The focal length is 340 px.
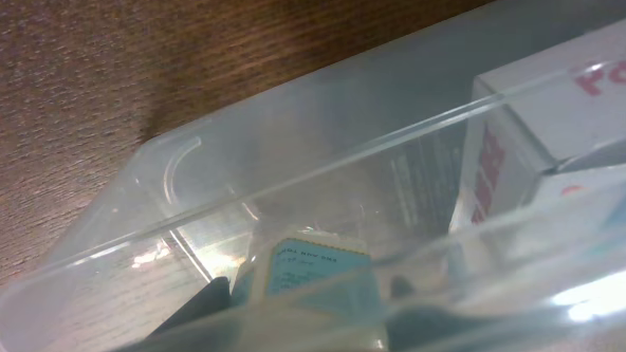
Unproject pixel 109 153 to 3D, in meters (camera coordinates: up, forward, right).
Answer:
(0.008, 0.120, -0.071)

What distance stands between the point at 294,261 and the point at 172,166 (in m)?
0.066

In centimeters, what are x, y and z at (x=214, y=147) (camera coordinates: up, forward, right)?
(1.0, 12.2, -3.5)

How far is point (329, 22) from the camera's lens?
10.6cm

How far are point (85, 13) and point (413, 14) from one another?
98 millimetres

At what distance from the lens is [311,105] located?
11.8 cm

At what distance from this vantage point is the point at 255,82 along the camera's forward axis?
113 mm

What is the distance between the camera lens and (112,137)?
117 millimetres

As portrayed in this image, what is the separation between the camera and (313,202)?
140 mm

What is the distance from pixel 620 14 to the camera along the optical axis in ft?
0.367

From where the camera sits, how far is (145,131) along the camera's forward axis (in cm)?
11.7

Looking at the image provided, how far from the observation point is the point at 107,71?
0.106 meters

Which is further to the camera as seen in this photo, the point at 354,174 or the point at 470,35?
the point at 354,174

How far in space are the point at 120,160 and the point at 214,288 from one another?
2.55 inches

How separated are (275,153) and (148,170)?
0.047 metres

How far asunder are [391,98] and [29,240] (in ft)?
0.490

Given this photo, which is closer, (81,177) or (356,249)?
(356,249)

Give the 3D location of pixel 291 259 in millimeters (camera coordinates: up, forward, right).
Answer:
(-21, 87, -5)

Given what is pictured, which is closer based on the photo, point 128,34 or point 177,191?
point 128,34

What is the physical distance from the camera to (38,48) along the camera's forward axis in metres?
0.102

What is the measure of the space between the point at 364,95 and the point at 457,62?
3.3 centimetres

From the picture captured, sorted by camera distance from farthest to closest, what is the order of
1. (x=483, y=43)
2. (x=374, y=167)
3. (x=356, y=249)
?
1. (x=374, y=167)
2. (x=483, y=43)
3. (x=356, y=249)

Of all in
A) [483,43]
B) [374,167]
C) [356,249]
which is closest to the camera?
[356,249]
